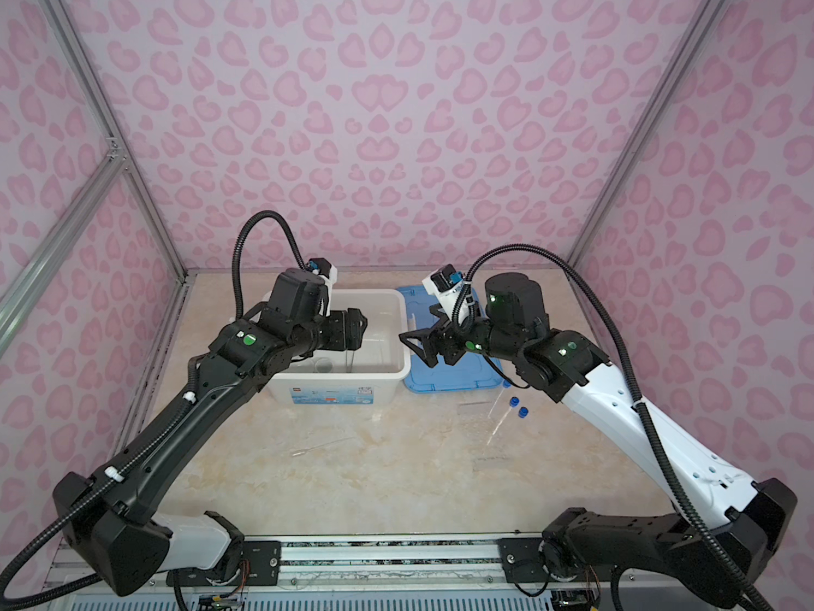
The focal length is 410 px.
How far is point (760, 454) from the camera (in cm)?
70.3
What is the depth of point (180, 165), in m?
1.000
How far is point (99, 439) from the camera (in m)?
0.898
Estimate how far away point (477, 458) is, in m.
0.865
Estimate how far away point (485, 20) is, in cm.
79.0
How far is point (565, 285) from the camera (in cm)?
121.2
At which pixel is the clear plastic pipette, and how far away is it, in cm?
(297, 453), 88.0 cm
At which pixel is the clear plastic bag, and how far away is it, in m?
(483, 458), 0.843 m
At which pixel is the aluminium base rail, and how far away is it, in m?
(451, 571), 0.744 m
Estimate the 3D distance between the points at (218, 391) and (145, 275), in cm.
77.0
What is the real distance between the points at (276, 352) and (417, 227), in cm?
75.8
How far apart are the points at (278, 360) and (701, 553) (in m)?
0.491
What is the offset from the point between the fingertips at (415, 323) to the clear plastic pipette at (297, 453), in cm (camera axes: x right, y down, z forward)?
-22.9, 28.7, 15.8
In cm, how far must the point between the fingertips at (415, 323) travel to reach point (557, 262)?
25.3
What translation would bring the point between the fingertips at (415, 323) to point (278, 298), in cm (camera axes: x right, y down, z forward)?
-20.8, -4.1, -18.4
